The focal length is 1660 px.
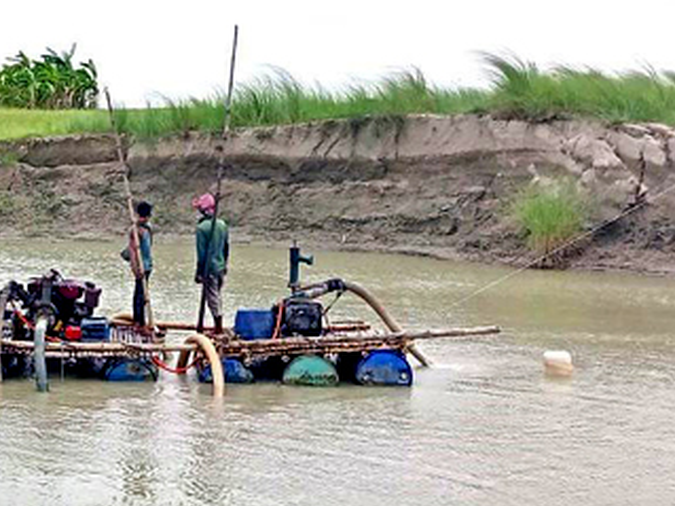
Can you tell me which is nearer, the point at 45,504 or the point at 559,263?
the point at 45,504

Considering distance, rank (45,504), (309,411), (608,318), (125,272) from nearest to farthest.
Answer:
(45,504)
(309,411)
(608,318)
(125,272)

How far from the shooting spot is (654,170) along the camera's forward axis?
2301 cm

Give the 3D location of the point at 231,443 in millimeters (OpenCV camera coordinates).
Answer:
(-690, 1241, 10839)

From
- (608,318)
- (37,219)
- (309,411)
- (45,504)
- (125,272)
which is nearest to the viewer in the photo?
(45,504)

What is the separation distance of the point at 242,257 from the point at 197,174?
470cm

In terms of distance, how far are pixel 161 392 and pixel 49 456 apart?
2.31 m

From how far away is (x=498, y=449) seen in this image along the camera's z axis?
10834 millimetres

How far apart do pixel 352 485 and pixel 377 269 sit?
43.5ft

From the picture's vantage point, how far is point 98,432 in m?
11.0

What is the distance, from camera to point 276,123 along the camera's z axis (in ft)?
96.2

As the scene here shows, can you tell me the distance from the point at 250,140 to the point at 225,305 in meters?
11.1

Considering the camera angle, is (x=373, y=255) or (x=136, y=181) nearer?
(x=373, y=255)

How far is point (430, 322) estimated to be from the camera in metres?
16.9

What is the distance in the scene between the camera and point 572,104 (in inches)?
991

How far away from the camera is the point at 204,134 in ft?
97.0

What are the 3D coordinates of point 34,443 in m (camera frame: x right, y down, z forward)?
(-1.95, 1.23, 10.68)

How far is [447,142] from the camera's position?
26.5m

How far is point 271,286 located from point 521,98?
23.4 feet

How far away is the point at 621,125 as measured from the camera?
78.6ft

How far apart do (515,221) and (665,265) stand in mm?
2921

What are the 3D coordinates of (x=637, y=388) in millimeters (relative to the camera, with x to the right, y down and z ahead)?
(2351, 1061, 13257)
